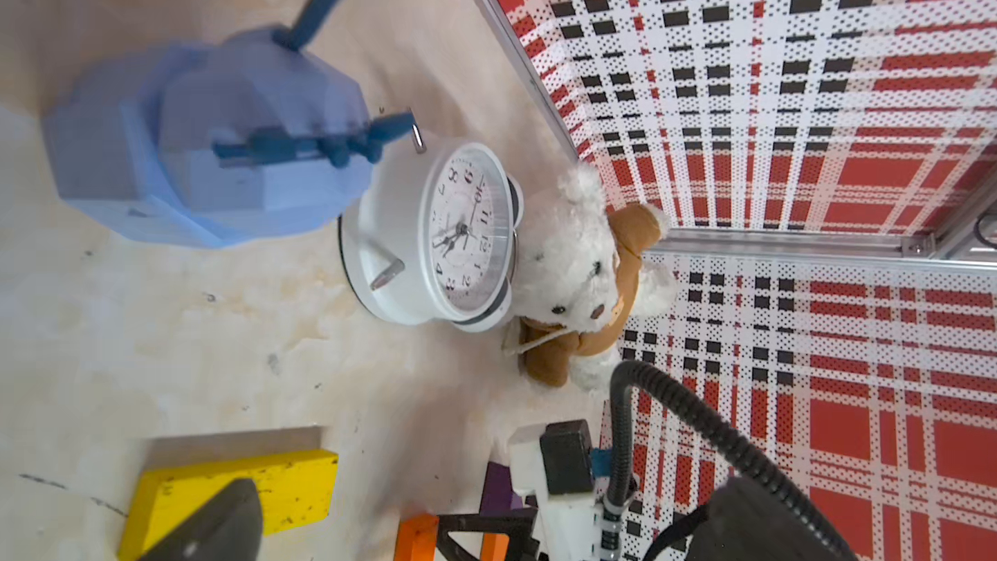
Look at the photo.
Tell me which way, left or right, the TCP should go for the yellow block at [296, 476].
For the yellow block at [296, 476], it's left.
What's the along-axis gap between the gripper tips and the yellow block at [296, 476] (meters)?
About 0.086 meters along the axis.
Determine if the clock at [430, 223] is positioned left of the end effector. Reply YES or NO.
YES.
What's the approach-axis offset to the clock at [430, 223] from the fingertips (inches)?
Still 6.1 inches.
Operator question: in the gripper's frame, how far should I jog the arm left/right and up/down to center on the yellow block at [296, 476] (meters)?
Move the gripper 0.088 meters to the left and 0.103 meters down.
